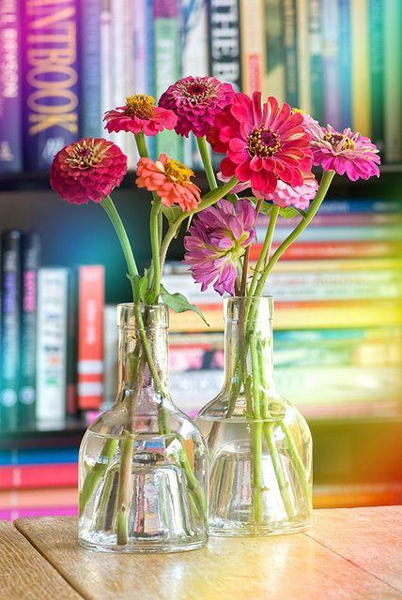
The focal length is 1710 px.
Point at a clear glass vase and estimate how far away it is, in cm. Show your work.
Position in the image: (142, 454)
Opposite edges: (142, 551), (144, 307)
Span in pixels = √((144 − 142)² + (551 − 307)²) = 244 px
True span ≈ 15.1 cm
Depth = focal length × true span ÷ span in pixels = 1710 × 15.1 ÷ 244 = 105.8 cm
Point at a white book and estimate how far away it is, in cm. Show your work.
Position in the image: (52, 343)
Opposite edges: (52, 420), (54, 268)
Span in pixels = √((54 − 52)² + (420 − 268)²) = 152 px
True span ≈ 16.2 cm
Depth = focal length × true span ÷ span in pixels = 1710 × 16.2 ÷ 152 = 182.2 cm
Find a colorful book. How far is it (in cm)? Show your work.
Position in the image: (29, 329)
Opposite edges: (25, 425), (33, 232)
Span in pixels = √((33 − 25)² + (425 − 232)²) = 193 px
True span ≈ 20.5 cm
Depth = focal length × true span ÷ span in pixels = 1710 × 20.5 ÷ 193 = 181.6 cm
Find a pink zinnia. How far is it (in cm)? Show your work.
Position in the image: (262, 142)
Opposite edges: (226, 108), (302, 181)
Span in pixels = √((302 − 226)² + (181 − 108)²) = 105 px
True span ≈ 6.5 cm
Depth = focal length × true span ÷ span in pixels = 1710 × 6.5 ÷ 105 = 105.9 cm
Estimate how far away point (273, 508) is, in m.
1.101
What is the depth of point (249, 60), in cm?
180.8
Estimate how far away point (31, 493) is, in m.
1.791
